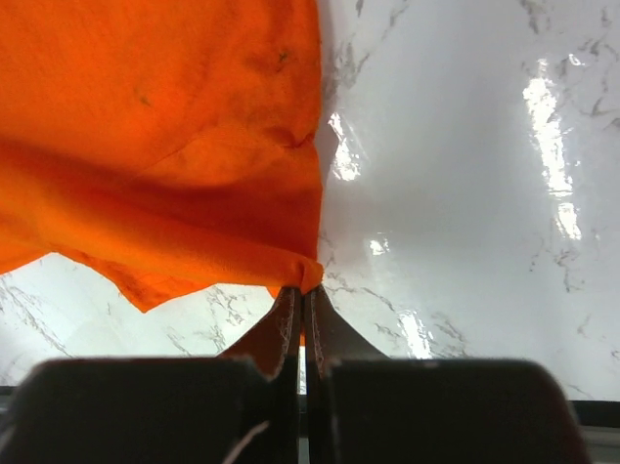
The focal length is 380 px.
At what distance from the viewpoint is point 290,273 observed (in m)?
0.146

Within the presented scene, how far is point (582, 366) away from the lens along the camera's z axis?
153 mm

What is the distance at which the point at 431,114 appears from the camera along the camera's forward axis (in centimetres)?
13.0

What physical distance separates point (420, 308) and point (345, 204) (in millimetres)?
58

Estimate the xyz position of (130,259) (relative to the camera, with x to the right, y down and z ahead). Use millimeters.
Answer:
(-87, 13, 185)

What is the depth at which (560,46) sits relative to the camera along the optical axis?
0.356ft

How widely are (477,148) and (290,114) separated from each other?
0.220ft

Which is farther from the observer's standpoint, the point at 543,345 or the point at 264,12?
the point at 543,345

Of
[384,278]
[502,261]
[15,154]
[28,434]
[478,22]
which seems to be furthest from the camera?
[15,154]

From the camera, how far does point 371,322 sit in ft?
0.602

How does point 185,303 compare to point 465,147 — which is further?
point 185,303

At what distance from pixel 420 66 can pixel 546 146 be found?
0.048 meters

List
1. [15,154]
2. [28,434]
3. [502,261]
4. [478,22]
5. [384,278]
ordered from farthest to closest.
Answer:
[15,154], [384,278], [502,261], [478,22], [28,434]

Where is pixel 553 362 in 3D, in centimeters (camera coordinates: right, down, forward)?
(10.1, 5.4, 15.7)

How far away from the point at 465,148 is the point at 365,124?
0.036 meters

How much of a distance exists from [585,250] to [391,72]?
91mm

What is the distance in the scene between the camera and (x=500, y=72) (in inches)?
4.61

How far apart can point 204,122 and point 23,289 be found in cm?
25.5

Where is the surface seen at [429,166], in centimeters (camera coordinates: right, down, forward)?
(4.3, -2.4, 13.8)

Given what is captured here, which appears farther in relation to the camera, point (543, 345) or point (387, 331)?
point (387, 331)

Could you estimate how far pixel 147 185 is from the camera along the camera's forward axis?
178mm

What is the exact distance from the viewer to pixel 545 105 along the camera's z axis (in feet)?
0.382

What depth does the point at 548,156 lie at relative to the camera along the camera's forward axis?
12.3 centimetres
